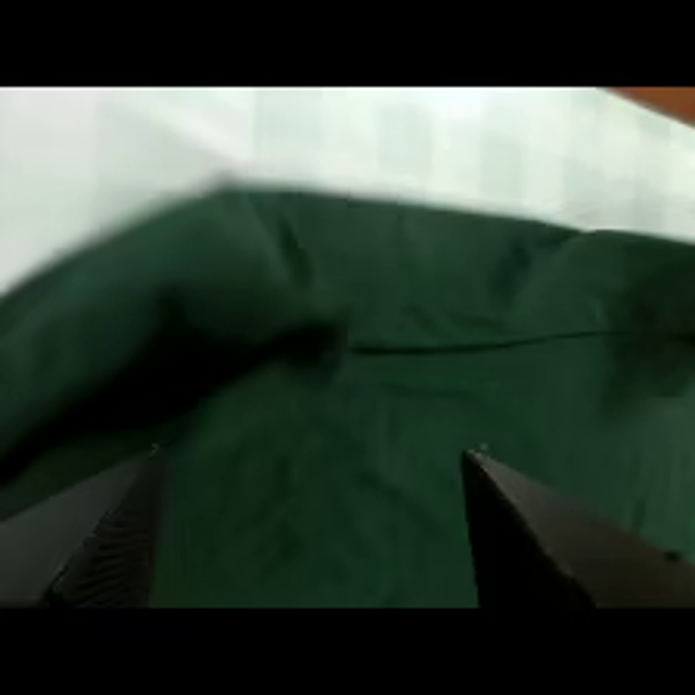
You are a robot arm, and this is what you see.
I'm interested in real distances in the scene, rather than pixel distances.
The spot at (327, 122) and the spot at (85, 153) are 5.2 inches apart.
The spot at (85, 153) sits 12.9 inches from the camera.
When the spot at (327, 122) and the spot at (625, 187) are compared by camera distance, the farther is the spot at (625, 187).
Looking through the camera, the spot at (653, 228) is about 21.7 inches away.
In camera coordinates, the spot at (72, 141) has a depth of 12.8 inches.
The distance separating the spot at (662, 131) and the spot at (72, 141) is roughly 17.1 inches.
